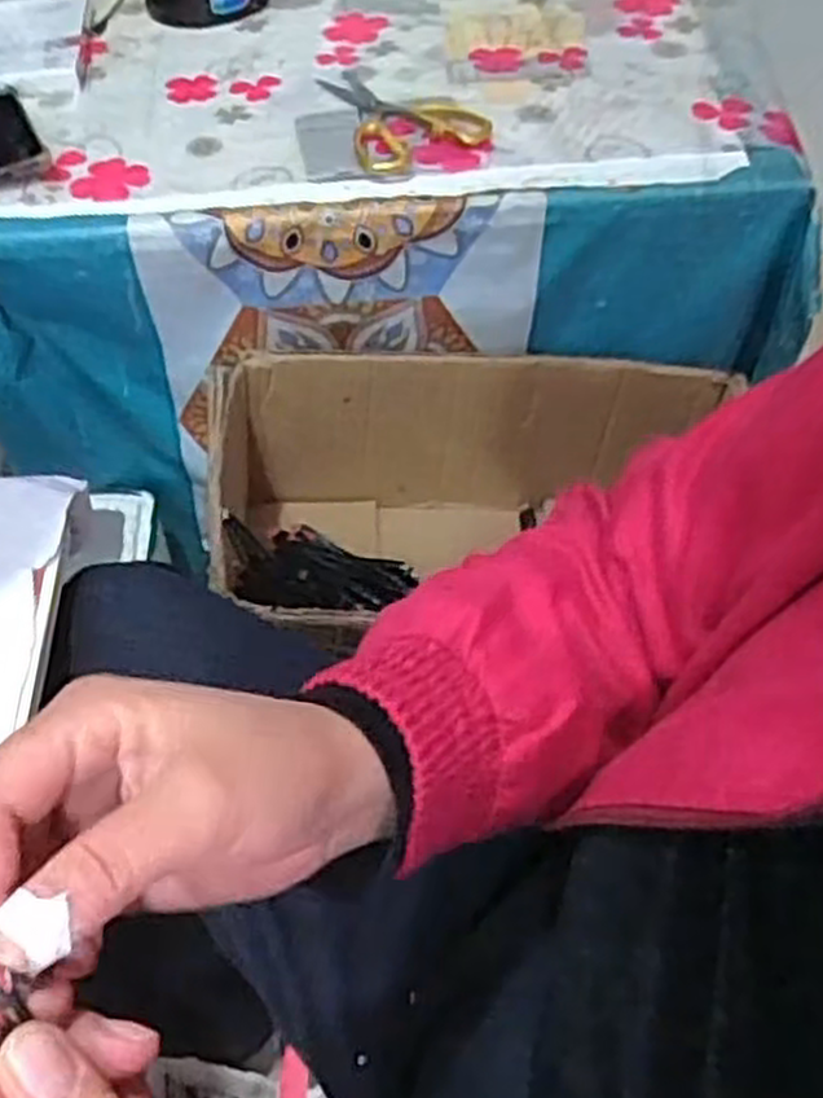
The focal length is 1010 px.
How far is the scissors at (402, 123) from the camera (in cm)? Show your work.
Opposite edges: (316, 83), (493, 138)
Actual size across the line of sight ≈ 15.8 cm
Apparent size = √((493 − 316)² + (138 − 83)²) = 185 px
Depth = focal length × actual size / apparent size = 1010 × 15.8 / 185 = 86.3 cm
